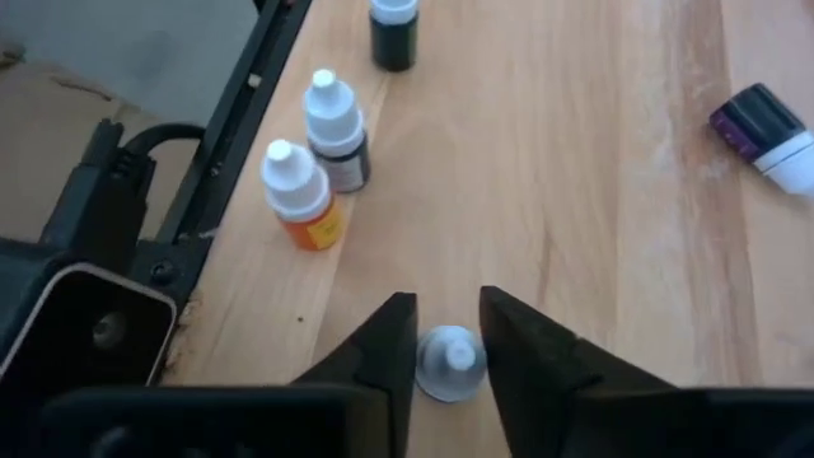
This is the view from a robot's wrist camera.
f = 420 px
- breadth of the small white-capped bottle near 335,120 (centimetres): 1.6
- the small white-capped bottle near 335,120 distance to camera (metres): 0.114
